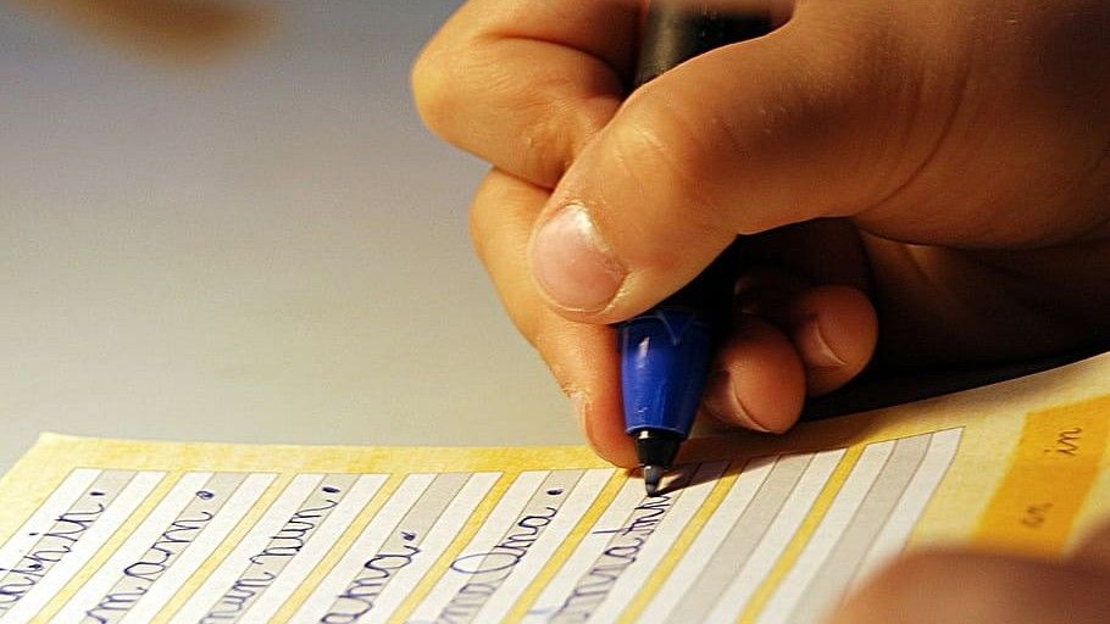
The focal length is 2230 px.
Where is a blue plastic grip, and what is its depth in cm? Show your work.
Pixel: (664, 369)
Edge pixels: (656, 429), (671, 308)
Apparent span = √((671 - 656)² + (429 - 308)²) = 122 px
Real span ≈ 1.5 cm
Depth = focal length · real span / apparent span = 2230 · 1.5 / 122 = 27.4 cm
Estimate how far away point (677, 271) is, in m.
0.273
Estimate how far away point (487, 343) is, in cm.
34.9
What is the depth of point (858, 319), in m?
0.292
